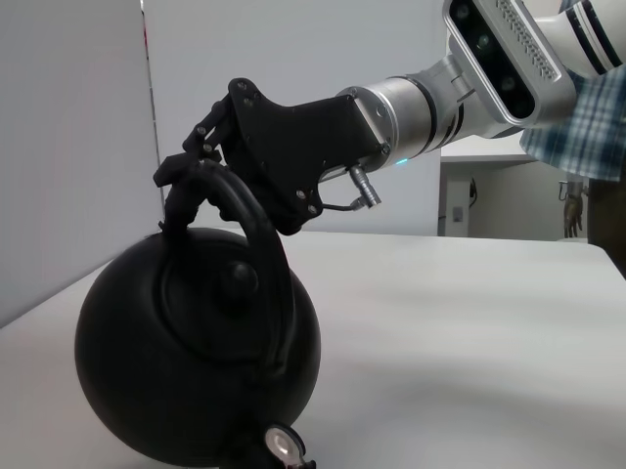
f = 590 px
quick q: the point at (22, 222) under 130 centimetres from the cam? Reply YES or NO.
YES
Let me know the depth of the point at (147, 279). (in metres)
0.288
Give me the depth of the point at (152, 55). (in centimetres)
82.6
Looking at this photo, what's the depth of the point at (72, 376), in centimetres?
48.8
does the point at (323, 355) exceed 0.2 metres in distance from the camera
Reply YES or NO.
YES
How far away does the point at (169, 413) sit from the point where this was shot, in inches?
10.8
